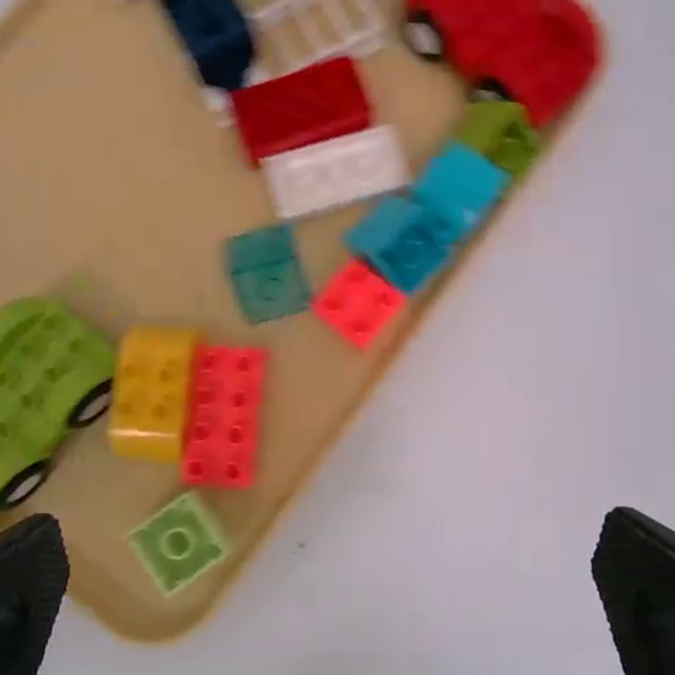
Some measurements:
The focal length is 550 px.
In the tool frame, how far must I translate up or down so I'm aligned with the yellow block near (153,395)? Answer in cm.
5.7cm down
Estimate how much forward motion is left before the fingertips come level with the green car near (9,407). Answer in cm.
13.5cm
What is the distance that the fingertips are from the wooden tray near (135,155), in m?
0.250m
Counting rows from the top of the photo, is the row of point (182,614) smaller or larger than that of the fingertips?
larger
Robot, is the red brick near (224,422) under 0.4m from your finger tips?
yes
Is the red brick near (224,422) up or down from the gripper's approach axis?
down
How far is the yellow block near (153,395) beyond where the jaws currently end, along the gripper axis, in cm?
14.0cm
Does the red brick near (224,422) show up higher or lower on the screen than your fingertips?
higher
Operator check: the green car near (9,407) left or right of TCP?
left
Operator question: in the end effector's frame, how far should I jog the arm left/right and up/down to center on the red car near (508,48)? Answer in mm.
85mm right and 84mm up
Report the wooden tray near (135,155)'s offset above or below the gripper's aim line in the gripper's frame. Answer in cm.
3.5cm up
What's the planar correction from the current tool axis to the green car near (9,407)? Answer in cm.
14.3cm left and 6.0cm down
